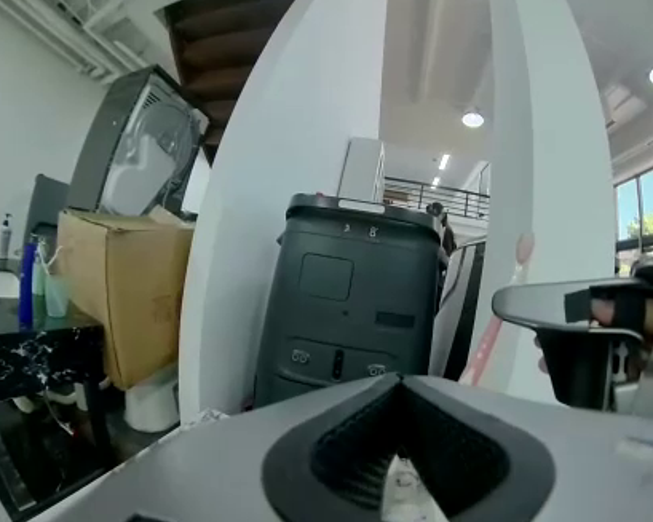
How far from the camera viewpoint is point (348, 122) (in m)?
1.695

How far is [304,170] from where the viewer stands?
118.5cm

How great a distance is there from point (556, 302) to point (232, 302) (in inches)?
34.39

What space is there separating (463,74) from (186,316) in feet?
20.507

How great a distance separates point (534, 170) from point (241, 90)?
87.32 inches

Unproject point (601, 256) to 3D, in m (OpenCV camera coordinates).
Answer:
(0.505, -0.005, 0.265)

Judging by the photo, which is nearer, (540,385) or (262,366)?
(540,385)

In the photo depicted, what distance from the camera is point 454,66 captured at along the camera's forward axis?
148.85 inches

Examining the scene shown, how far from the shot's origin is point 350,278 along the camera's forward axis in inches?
27.57

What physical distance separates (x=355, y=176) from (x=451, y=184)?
5.109m

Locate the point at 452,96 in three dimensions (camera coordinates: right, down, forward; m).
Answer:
(2.744, -3.928, 4.398)

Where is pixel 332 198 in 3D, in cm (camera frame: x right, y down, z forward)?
(1.4, -17.4, 66.6)

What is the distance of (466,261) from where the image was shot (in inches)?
35.18

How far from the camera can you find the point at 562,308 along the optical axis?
10.4 centimetres

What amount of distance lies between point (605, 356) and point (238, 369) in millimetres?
1020

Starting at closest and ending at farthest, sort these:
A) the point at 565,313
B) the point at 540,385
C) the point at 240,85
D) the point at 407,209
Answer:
1. the point at 565,313
2. the point at 540,385
3. the point at 407,209
4. the point at 240,85

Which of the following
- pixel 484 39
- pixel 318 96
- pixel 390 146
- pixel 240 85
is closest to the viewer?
pixel 318 96

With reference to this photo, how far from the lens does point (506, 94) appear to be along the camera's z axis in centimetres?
43.7

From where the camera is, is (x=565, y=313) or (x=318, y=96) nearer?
(x=565, y=313)

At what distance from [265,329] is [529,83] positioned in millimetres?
985

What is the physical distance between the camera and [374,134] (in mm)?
2849

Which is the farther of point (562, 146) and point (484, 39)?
point (484, 39)

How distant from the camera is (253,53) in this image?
1.541 metres
